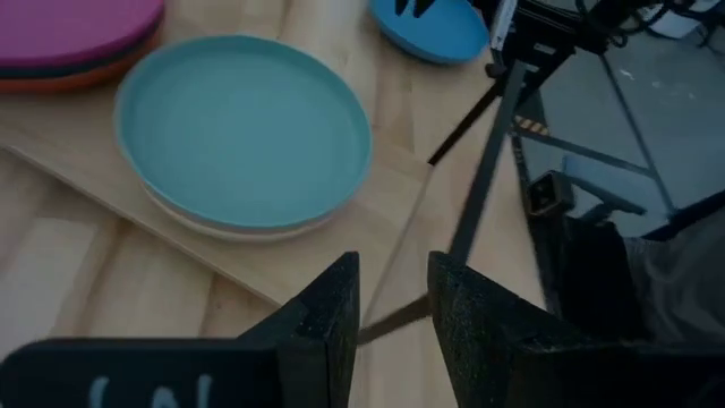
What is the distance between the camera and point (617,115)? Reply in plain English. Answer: I'd say 108.6 in.
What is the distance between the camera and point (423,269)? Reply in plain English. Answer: I'd say 14.6 in.
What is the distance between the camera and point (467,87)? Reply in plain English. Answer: I'd say 21.6 in.
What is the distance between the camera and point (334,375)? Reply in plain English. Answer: I'd say 2.7 in.
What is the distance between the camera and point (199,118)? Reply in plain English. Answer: I'd say 12.0 in.
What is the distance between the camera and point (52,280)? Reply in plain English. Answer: I'd say 10.1 in.
